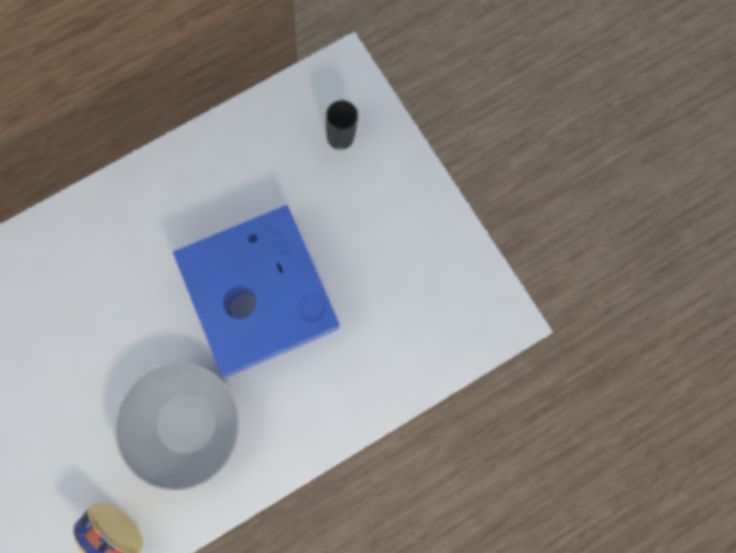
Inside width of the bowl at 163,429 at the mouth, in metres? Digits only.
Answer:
0.156
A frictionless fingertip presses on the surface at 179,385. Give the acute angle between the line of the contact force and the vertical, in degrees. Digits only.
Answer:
41
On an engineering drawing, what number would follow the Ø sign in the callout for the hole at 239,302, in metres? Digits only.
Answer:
0.044
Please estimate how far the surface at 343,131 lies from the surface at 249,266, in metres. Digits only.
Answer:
0.227
